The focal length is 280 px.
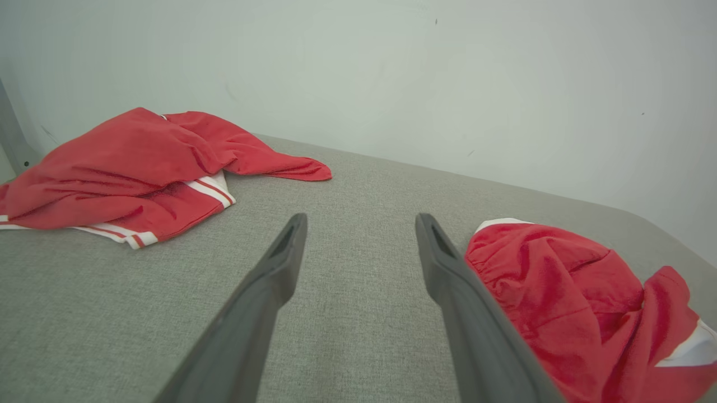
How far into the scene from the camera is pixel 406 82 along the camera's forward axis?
22.60 inches

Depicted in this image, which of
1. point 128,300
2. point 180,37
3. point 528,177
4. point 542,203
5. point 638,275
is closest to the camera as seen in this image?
point 128,300

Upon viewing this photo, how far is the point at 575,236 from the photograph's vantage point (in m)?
0.26

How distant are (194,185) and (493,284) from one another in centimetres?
28.8

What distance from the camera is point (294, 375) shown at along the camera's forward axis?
17.0cm

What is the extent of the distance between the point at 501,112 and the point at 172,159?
628 millimetres

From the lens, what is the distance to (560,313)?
185mm

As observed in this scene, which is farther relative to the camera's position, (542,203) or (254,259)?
(542,203)

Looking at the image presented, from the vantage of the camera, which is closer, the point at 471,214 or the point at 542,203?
the point at 471,214

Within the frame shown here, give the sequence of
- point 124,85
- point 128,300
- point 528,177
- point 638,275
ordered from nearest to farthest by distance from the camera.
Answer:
point 128,300 → point 638,275 → point 124,85 → point 528,177

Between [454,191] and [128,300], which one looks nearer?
[128,300]

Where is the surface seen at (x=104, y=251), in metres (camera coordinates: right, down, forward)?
(-0.198, 0.046, 0.207)

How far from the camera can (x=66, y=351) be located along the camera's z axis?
15.2 cm

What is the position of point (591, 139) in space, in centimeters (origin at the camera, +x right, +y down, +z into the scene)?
(56.8, -13.1, 64.1)

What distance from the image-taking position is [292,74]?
56.3 centimetres

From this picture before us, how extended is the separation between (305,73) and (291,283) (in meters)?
0.56

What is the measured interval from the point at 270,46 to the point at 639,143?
0.90 metres

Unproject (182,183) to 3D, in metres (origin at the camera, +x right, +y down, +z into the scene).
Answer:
(-0.175, -0.010, 0.273)

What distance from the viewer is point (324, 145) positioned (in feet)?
2.10

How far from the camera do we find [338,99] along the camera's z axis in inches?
23.17

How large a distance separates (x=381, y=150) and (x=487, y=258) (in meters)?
0.45

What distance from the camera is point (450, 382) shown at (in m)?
0.18

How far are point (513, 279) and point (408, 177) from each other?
0.746 feet
